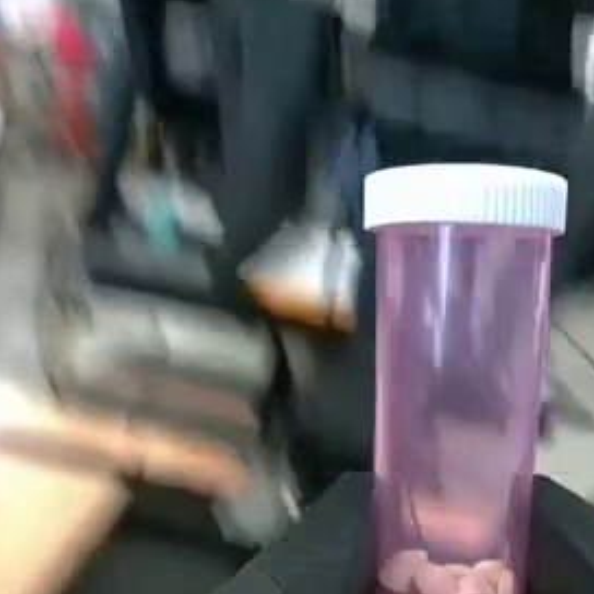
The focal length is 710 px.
Q1. how long is the white cap at pixel (470, 193)
Answer in centimetres. Leave out the unit.
A1. 2.4

